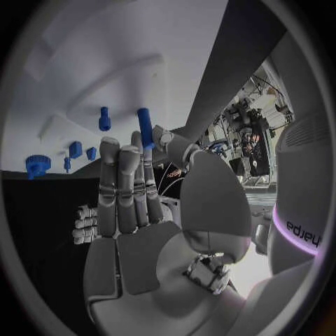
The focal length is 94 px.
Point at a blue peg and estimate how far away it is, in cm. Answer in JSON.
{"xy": [145, 128], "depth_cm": 10.5}
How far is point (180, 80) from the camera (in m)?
0.093
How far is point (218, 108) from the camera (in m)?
0.176
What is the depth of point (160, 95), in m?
0.107
